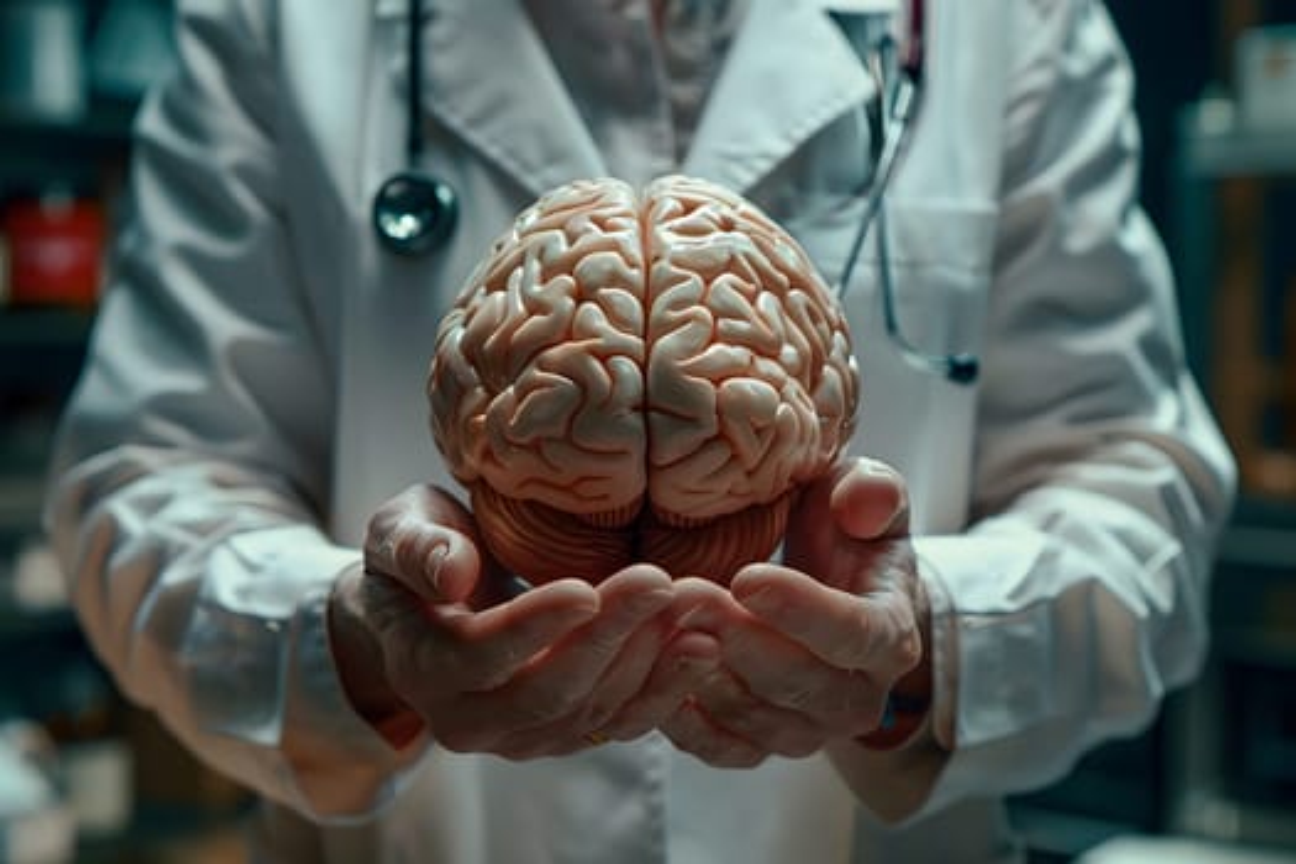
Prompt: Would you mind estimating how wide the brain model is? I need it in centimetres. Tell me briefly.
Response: Just about 14.5 cm.

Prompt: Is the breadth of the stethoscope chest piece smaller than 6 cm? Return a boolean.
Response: True

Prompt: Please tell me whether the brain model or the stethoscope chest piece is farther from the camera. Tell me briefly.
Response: The stethoscope chest piece, it's more distant.

